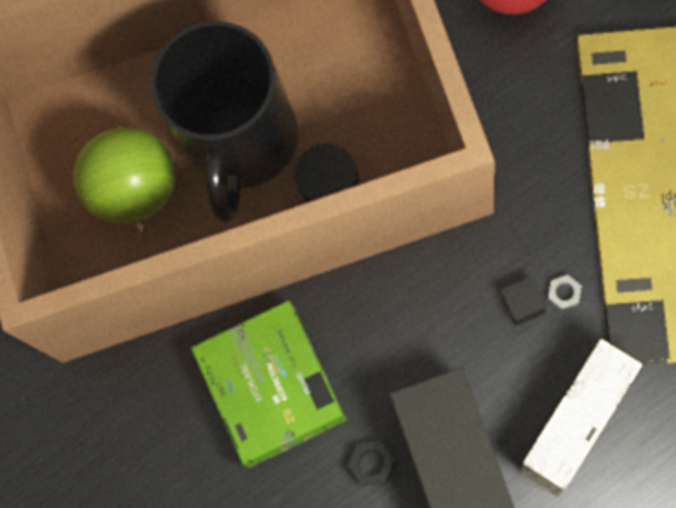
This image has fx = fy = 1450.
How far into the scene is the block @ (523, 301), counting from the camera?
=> 91.7 cm
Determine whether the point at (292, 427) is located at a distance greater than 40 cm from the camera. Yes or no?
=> Yes
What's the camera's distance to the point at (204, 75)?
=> 95.3 cm
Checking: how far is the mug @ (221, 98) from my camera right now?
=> 98.4 cm
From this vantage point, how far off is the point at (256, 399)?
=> 91.3 cm
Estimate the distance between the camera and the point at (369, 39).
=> 98.8 cm
